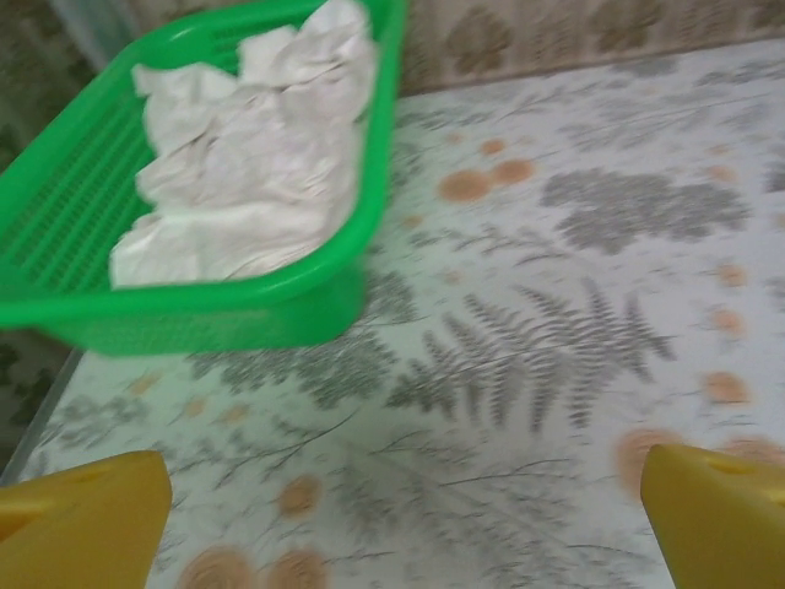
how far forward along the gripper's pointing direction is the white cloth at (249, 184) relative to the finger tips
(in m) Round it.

In the gripper's forward direction, the gap from the tips to the white cloth at (249, 184) measures 0.33 m.

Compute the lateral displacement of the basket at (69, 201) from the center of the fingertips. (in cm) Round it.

Compared with the fingertips, the basket at (69, 201) sits off to the side by 24 cm left.

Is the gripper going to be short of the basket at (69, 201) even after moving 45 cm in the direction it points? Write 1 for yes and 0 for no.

0

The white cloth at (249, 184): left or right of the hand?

To center on the white cloth at (249, 184), the arm must translate left.

